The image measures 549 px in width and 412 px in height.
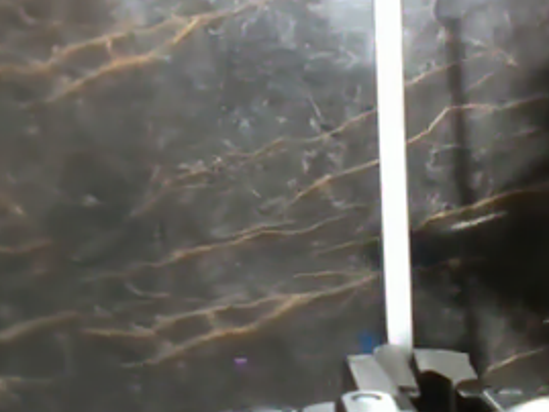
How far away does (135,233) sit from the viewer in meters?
0.47

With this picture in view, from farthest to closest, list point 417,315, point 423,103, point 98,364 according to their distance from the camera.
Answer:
point 98,364
point 417,315
point 423,103

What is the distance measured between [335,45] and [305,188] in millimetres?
71

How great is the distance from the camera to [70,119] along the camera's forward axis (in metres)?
0.46

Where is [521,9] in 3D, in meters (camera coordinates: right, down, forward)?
(0.110, -0.088, 0.414)

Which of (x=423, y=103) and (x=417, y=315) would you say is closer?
(x=423, y=103)

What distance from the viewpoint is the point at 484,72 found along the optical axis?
0.42m

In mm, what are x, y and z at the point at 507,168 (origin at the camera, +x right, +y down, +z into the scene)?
(108, -18, 434)

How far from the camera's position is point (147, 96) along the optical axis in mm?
451

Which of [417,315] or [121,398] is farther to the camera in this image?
[121,398]

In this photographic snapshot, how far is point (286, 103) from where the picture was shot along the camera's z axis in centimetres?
44.1

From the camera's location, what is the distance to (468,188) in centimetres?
44.0

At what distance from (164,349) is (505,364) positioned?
0.17m

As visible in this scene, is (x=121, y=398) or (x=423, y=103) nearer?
(x=423, y=103)

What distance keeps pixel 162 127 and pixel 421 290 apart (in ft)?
0.49

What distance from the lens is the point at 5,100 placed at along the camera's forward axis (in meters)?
0.46

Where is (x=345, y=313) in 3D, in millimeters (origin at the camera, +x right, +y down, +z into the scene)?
(36, 54, 467)

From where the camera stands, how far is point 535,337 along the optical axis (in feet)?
1.49

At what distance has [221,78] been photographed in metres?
0.44

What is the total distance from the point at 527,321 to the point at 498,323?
0.044ft

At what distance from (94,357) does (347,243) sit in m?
0.15

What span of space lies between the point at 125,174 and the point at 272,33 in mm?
104

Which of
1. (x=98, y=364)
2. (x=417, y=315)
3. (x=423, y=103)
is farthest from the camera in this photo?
(x=98, y=364)
